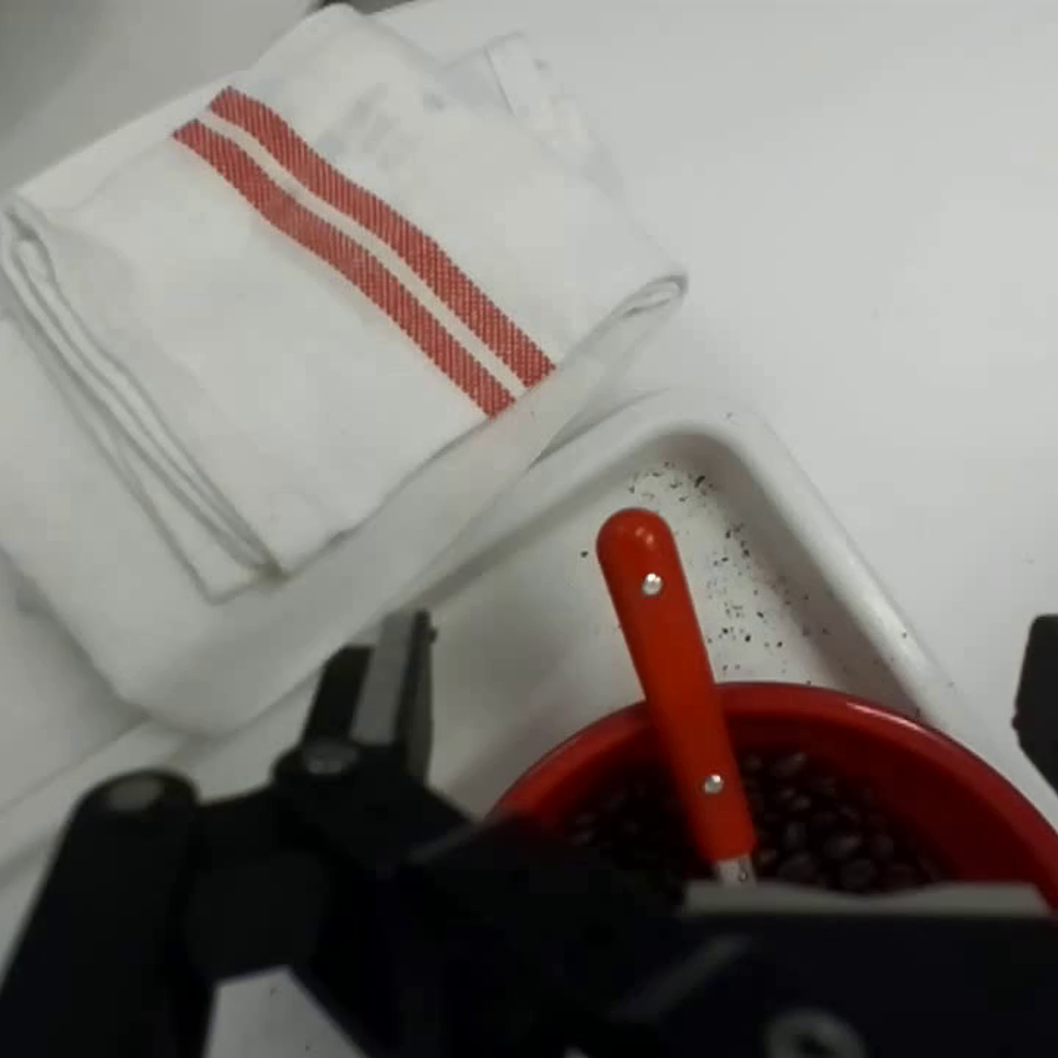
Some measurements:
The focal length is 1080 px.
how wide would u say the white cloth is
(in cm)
The estimated width of the white cloth is 20.4 centimeters.
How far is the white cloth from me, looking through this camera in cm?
The camera sees the white cloth at a depth of 29.4 centimeters.
